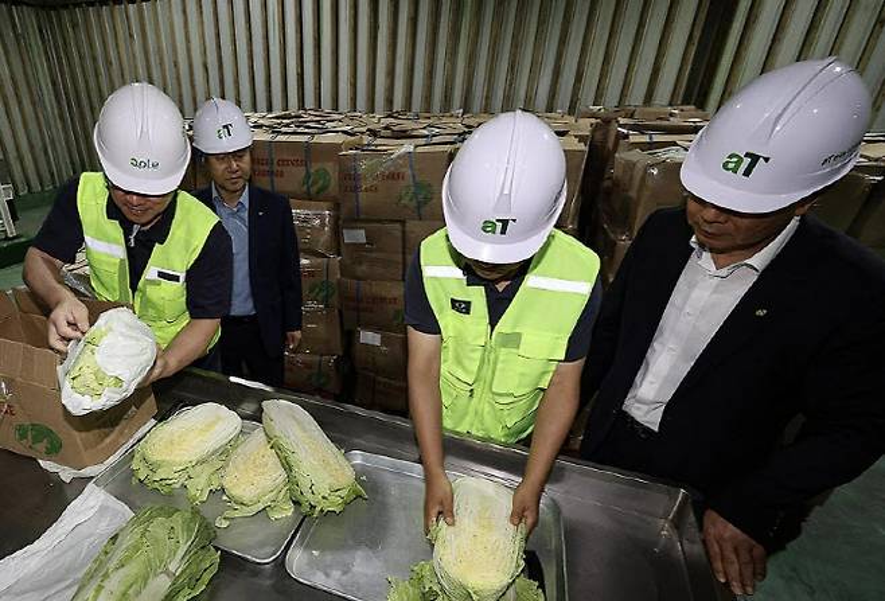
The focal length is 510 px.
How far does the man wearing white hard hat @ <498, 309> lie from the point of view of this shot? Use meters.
Estimated at 1.024 m.
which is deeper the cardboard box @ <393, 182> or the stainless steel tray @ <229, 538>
The cardboard box, I'd say.
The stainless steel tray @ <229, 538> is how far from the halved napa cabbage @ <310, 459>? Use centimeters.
Close to 18.3 cm.
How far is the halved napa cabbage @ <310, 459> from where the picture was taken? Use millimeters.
Close to 915 mm.
